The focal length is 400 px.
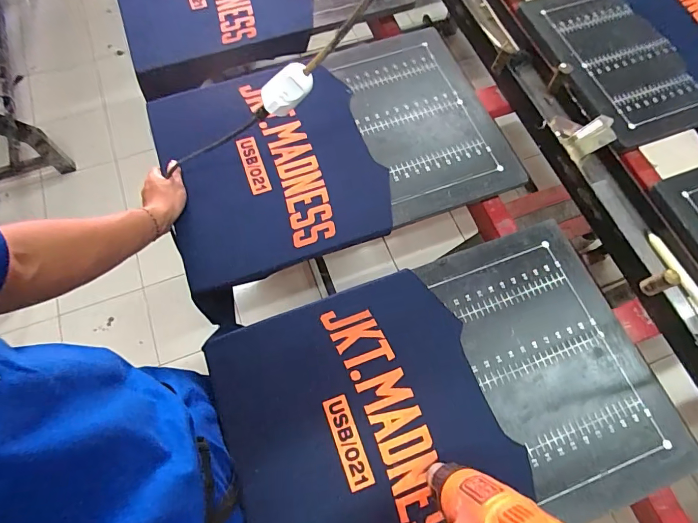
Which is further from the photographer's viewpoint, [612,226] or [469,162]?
[469,162]

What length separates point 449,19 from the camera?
81.68 inches

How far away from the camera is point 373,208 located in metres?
0.687

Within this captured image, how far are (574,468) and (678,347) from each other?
0.249m

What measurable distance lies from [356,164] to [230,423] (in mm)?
465

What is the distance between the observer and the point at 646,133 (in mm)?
772

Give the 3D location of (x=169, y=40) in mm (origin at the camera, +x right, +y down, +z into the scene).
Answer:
(-382, -468, 856)

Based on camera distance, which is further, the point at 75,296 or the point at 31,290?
the point at 75,296

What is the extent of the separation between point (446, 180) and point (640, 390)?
432mm

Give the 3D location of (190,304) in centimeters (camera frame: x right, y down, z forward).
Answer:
(-64.7, 17.5, 164.0)

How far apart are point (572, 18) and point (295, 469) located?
3.363 ft

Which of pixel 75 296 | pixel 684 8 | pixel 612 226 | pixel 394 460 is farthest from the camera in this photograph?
pixel 75 296

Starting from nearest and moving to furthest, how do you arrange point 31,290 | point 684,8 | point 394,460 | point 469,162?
1. point 31,290
2. point 394,460
3. point 469,162
4. point 684,8

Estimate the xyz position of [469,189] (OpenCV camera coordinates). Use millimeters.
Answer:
(208, -126, 698)

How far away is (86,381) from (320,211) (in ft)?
1.419

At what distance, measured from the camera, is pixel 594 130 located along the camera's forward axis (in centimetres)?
70.5

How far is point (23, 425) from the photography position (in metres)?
0.246

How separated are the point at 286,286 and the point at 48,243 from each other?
1122 millimetres

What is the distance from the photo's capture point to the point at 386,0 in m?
0.875

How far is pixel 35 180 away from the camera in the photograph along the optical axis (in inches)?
74.96

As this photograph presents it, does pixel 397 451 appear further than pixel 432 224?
No

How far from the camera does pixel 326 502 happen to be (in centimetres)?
52.6

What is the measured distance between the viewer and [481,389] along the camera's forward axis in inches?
22.83
